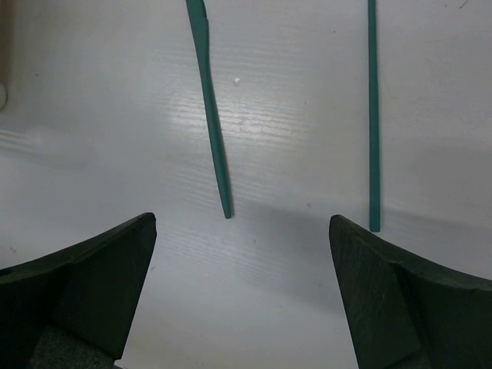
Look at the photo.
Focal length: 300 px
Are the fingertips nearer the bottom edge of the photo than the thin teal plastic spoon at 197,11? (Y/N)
Y.
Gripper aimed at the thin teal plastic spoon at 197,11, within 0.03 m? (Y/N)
N.
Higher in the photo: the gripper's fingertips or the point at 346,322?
The gripper's fingertips.
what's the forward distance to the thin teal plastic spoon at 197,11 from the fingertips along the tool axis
16.6 cm.
